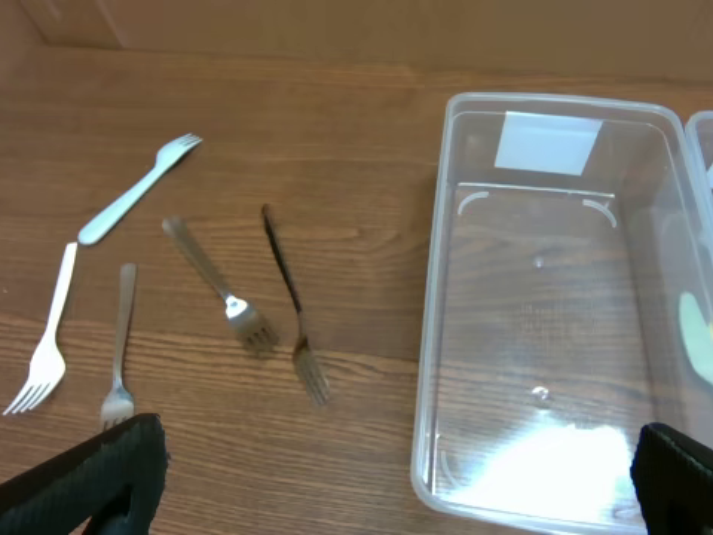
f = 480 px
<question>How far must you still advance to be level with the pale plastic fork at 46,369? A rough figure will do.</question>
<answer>~0.23 m</answer>
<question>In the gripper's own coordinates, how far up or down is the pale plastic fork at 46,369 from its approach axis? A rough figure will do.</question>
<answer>down by 0.16 m</answer>
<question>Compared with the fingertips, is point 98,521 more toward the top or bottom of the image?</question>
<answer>bottom</answer>
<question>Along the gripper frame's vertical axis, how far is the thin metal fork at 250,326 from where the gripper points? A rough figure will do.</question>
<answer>down by 0.14 m</answer>
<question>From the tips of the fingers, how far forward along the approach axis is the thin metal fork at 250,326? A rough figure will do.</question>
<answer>~0.26 m</answer>
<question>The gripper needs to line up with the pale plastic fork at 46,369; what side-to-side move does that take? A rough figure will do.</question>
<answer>left by 0.28 m</answer>
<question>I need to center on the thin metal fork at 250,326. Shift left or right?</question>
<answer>left</answer>
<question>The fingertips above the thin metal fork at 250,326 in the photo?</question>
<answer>no</answer>
